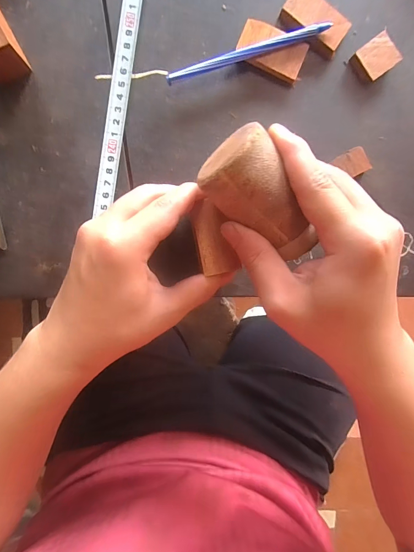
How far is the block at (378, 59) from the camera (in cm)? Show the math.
Edges: (355, 73), (394, 44)
Physical size ≈ 4.1 cm
Size in pixels = √((394 − 355)² + (73 − 44)²) = 49 px
Focal length ≈ 320 px
Depth = focal length × physical size ÷ size in pixels = 320 × 4.1 ÷ 49 = 26.8 cm
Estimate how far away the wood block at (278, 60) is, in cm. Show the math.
Edges: (240, 34), (302, 65)
Physical size ≈ 5.7 cm
Size in pixels = √((302 − 240)² + (65 − 34)²) = 69 px
Depth = focal length × physical size ÷ size in pixels = 320 × 5.7 ÷ 69 = 26.4 cm
